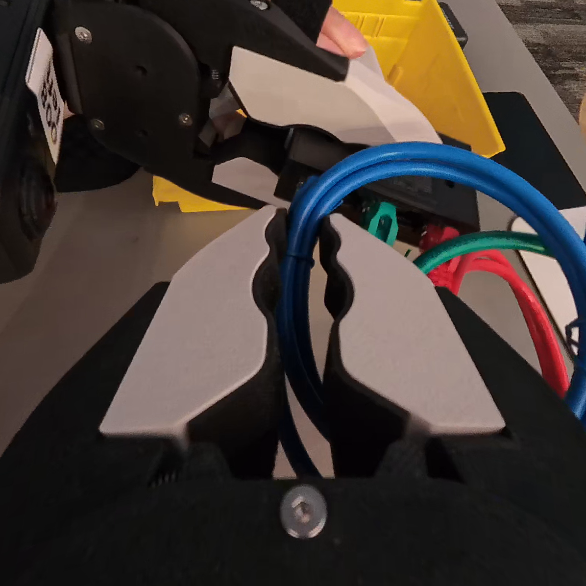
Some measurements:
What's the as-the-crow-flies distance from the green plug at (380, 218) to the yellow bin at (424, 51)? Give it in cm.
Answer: 35.4 centimetres
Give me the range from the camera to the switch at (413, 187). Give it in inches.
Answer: 5.9 inches
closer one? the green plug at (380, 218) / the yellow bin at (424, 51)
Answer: The green plug
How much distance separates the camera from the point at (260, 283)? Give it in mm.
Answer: 98 millimetres
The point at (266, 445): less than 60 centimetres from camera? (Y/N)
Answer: Y
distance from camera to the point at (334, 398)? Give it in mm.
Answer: 80 millimetres
